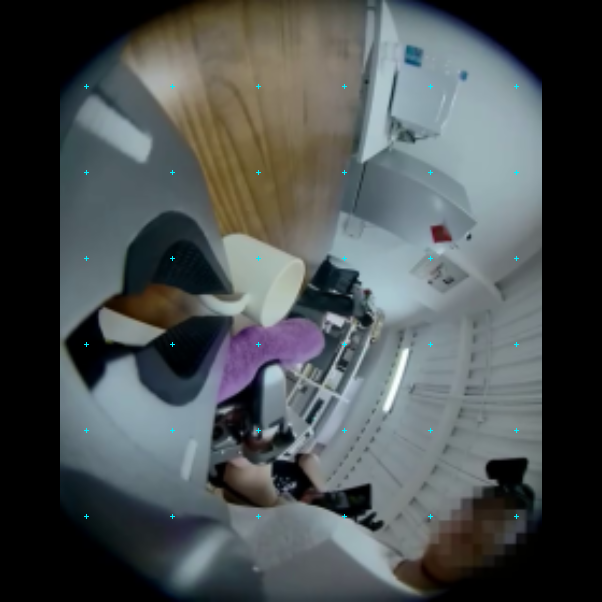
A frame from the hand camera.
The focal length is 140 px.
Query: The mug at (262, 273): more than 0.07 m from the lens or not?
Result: yes
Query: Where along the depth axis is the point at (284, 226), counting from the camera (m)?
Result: 0.25
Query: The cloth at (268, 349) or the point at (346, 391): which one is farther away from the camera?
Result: point at (346, 391)
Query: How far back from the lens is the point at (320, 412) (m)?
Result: 3.07
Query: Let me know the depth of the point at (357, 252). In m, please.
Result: 1.95
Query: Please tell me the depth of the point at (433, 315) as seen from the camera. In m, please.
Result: 2.14
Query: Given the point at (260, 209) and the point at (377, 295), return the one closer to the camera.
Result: point at (260, 209)
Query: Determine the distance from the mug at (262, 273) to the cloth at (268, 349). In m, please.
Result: 0.07
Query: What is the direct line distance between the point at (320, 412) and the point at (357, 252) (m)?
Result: 3.71
